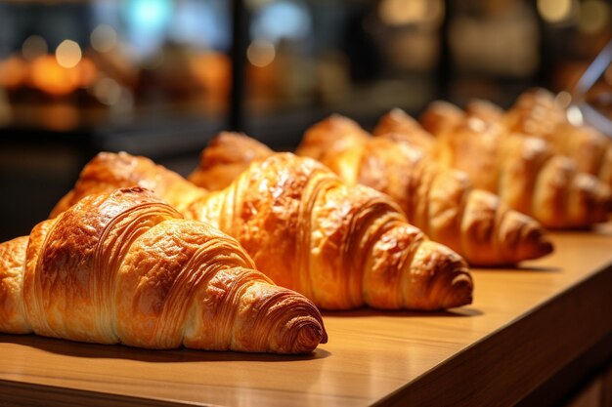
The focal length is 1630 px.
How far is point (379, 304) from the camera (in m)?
0.60
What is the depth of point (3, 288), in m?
0.54
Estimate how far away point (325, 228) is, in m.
0.60
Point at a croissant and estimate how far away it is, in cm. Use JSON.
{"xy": [330, 238], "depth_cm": 59.6}
